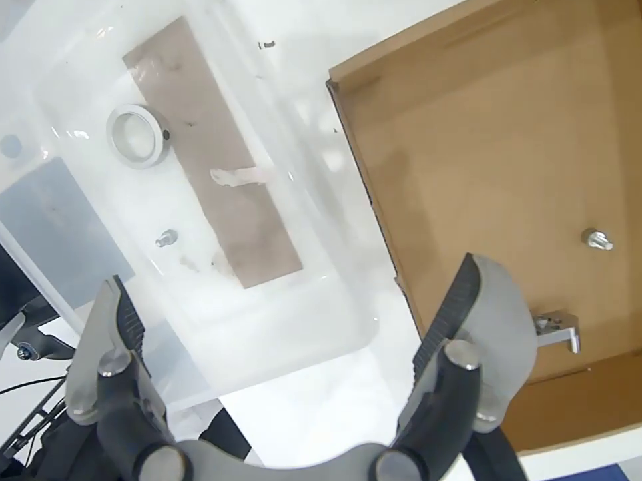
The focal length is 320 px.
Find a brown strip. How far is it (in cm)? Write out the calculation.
Location: (169, 70)
Edges: (152, 36), (273, 278)
Span in pixels = √((273 - 152)² + (278 - 36)²) = 271 px
Real span ≈ 21.6 cm
Distance = focal length × real span / span in pixels = 320 × 21.6 / 271 = 25.5 cm
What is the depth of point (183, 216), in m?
0.284
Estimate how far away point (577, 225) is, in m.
0.234
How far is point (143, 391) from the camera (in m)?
0.082
